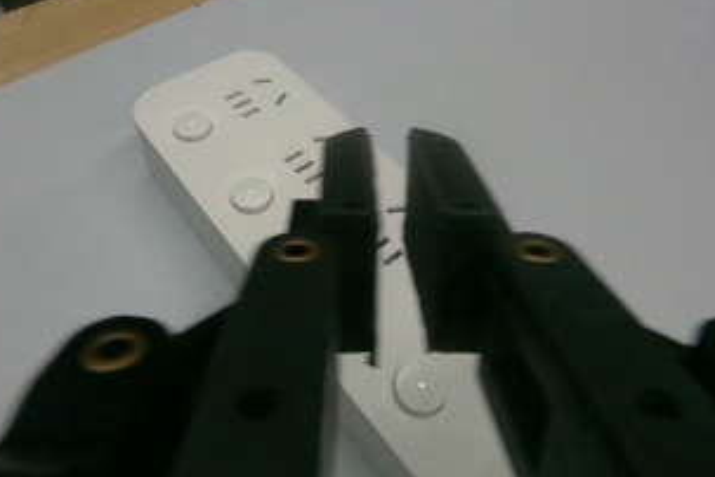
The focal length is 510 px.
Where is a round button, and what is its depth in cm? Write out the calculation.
Location: (418, 386)
Endpoints: (401, 368), (441, 408)
Apparent span = sqrt((441 - 401)**2 + (408 - 368)**2) = 57 px
Real span ~ 1.4 cm
Depth = focal length * real span / apparent span = 510 * 1.4 / 57 = 12.5 cm
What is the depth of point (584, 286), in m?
0.068
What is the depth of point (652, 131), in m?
0.254
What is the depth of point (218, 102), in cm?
20.5
